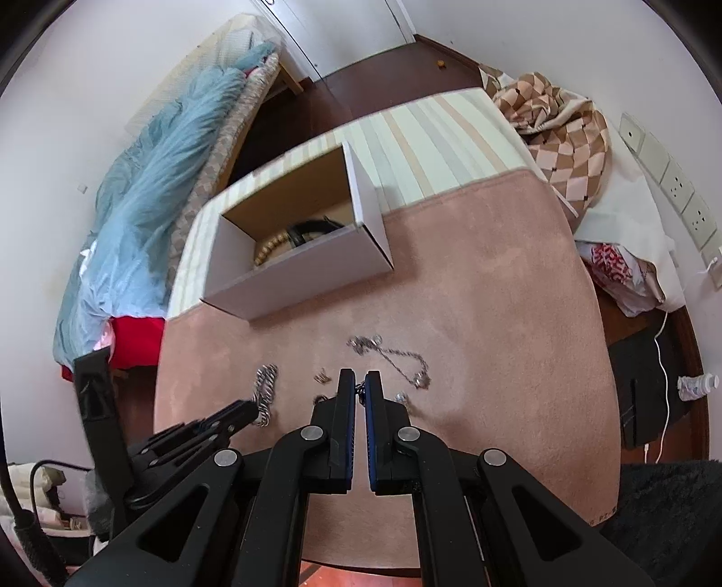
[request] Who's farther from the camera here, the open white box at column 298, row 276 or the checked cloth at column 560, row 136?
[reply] The checked cloth
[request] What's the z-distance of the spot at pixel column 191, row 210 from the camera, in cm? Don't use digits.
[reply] Fifty-eight centimetres
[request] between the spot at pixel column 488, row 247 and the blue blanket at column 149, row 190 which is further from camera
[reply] The blue blanket at column 149, row 190
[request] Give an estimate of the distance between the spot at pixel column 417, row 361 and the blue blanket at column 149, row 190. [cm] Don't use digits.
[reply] Sixty-six centimetres
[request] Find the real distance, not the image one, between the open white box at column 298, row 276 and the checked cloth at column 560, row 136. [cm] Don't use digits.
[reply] Seventy-one centimetres
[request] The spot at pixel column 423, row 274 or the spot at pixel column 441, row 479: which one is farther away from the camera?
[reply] The spot at pixel column 423, row 274
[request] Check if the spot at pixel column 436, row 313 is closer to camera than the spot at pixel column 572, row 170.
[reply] Yes
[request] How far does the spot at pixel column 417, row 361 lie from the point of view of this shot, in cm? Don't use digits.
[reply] Twenty-one centimetres
